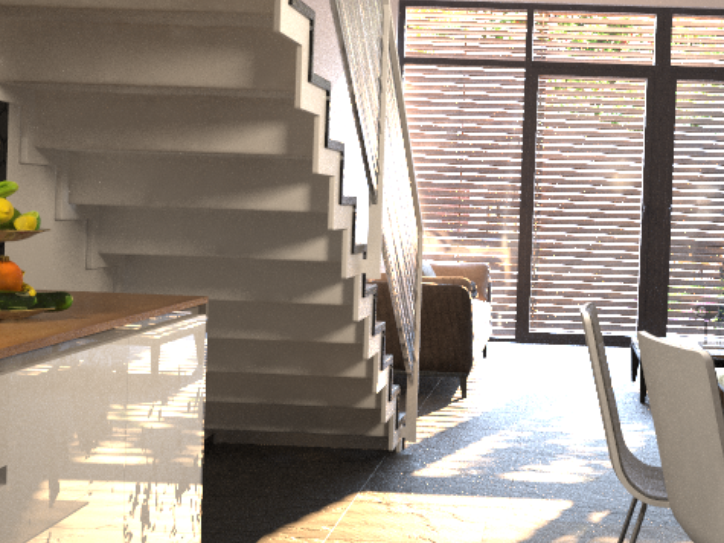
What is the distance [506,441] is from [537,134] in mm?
5262

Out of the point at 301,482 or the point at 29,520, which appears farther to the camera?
the point at 301,482

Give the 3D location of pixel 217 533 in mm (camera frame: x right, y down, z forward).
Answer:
(-497, 909, 4816)

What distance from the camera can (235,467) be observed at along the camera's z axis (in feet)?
19.6

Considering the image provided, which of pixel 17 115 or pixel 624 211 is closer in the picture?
pixel 17 115

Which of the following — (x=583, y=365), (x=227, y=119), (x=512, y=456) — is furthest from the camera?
(x=583, y=365)

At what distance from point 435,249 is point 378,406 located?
5923mm

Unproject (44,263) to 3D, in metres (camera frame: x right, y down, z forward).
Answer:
(-0.99, -0.03, 4.37)

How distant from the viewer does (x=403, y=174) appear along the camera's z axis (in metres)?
5.61

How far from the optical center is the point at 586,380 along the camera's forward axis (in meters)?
9.14

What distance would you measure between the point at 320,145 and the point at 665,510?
7.32 feet

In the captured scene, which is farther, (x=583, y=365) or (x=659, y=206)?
(x=659, y=206)

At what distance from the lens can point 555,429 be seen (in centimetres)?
712

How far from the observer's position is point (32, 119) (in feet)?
13.6

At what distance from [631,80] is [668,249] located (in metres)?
1.49

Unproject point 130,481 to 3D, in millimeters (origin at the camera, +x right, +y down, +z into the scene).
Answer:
(-545, 497, 3310)

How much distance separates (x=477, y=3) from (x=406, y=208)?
6091mm

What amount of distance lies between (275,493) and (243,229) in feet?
4.21

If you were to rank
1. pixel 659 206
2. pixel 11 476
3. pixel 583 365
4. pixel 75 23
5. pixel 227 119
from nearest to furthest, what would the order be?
pixel 11 476 < pixel 75 23 < pixel 227 119 < pixel 583 365 < pixel 659 206

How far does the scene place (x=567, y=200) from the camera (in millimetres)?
11497

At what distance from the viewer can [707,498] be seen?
102 inches

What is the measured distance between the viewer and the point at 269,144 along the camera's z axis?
407cm

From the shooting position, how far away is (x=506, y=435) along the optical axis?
6898 millimetres
